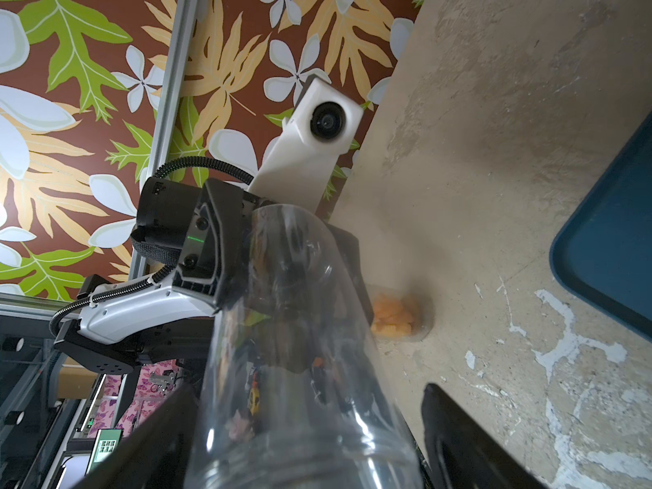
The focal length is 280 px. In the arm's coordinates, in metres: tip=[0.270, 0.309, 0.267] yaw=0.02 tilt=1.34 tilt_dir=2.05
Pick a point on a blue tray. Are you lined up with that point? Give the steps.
Blue tray: at (623, 257)
Going straight down, the gripper lands at: (634, 426)
Gap right in the picture ≈ 0.048 m (measured parallel to the ground, though from here the point appears left of the landing spot)
Gap up in the picture ≈ 0.102 m
Picture right, in the arm's axes = (cos(yaw), sin(yaw)) = (cos(0.02), sin(0.02)) = (1.000, 0.020)
Picture up, in the arm's axes = (-sin(yaw), cos(yaw)) = (-0.020, 1.000)
Move = gap right × picture right + gap up × picture up = 0.048 × (1.000, 0.020) + 0.102 × (-0.020, 1.000) = (0.046, 0.103) m
Goal = tip + move = (0.270, 0.309) + (0.046, 0.103) = (0.316, 0.412) m
Length of the move = √(0.046² + 0.103²) = 0.113 m
Lined up (within 0.02 m)? 0.113 ≥ 0.02, so no
